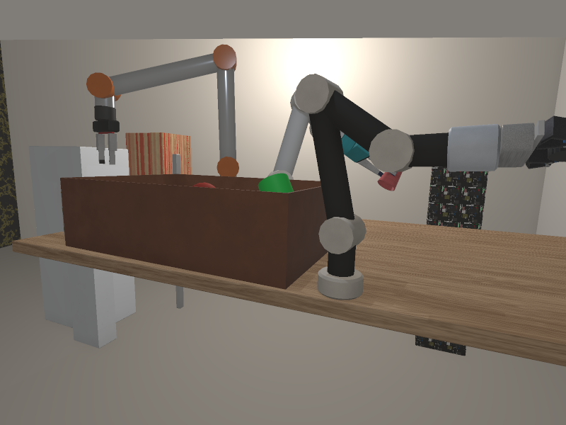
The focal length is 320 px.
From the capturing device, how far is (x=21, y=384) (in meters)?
1.60

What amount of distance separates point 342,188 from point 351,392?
1470 mm

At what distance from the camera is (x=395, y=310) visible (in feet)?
1.61

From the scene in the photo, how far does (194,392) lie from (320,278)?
1395mm

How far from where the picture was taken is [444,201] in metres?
1.87

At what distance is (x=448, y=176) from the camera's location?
184.8 cm

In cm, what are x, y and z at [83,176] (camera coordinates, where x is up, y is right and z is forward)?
(21.9, -120.2, 191.8)

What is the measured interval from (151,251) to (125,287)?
1.86 m

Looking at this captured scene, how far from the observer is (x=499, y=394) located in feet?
5.34

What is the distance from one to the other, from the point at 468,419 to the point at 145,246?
1.64 m

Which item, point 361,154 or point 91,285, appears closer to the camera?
point 361,154

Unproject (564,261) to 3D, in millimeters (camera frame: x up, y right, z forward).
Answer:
(-120, 685, 777)

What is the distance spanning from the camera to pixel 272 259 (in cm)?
56.4

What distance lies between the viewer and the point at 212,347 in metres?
1.97

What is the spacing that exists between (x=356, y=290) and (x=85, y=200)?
2.101 ft

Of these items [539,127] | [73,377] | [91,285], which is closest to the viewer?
[539,127]

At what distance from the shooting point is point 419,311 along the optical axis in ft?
1.61

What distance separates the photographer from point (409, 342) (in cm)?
208.3

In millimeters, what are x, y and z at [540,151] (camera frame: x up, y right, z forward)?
(78, 333, 413)

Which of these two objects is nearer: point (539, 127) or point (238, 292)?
point (539, 127)

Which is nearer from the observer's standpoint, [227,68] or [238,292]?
[238,292]

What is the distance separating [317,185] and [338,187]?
1.343ft

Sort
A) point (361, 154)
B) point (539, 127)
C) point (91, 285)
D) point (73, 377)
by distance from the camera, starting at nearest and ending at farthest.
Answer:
1. point (539, 127)
2. point (361, 154)
3. point (73, 377)
4. point (91, 285)
